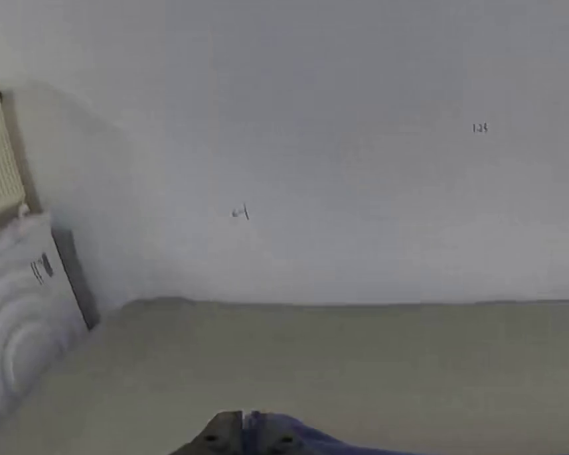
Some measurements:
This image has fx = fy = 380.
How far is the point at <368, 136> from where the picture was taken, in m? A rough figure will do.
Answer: Around 0.89 m.
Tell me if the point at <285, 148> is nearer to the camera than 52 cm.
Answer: No
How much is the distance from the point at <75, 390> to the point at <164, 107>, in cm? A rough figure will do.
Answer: Estimated: 75 cm.
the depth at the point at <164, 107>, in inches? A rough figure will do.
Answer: Maybe 37 in.
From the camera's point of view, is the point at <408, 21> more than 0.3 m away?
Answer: Yes
